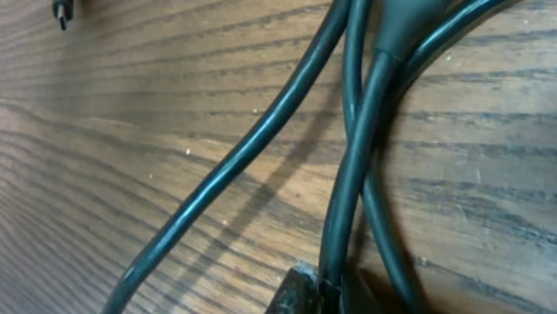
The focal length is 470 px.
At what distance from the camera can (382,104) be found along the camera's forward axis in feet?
0.316

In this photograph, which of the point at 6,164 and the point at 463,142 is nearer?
the point at 463,142

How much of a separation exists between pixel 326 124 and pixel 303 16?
0.097 ft

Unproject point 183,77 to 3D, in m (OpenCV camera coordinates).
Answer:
(-0.029, -0.025, 0.148)

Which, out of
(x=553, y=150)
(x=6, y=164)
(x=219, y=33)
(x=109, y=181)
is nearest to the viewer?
(x=553, y=150)

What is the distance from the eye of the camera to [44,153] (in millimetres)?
209

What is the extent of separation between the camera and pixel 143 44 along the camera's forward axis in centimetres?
16.5

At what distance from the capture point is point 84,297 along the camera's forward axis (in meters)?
0.176

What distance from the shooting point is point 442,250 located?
0.088 metres

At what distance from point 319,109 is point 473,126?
38 mm

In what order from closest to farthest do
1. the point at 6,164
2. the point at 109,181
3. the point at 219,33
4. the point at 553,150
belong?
the point at 553,150, the point at 219,33, the point at 109,181, the point at 6,164

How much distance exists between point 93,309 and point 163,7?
0.347 feet

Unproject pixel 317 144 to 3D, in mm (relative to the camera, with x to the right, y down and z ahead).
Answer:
(10, -3, 110)

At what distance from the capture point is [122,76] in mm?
173

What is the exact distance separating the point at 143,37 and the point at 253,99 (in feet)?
0.204

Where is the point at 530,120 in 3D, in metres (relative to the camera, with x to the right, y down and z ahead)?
(0.045, -0.006, 0.078)

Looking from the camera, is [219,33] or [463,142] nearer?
[463,142]

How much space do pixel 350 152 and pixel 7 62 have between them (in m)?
0.222

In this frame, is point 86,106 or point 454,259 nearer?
point 454,259

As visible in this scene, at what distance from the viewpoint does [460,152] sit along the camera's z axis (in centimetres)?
8.6

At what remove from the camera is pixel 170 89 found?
0.152 m

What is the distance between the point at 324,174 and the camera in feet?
0.354

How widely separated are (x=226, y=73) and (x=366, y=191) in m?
0.059
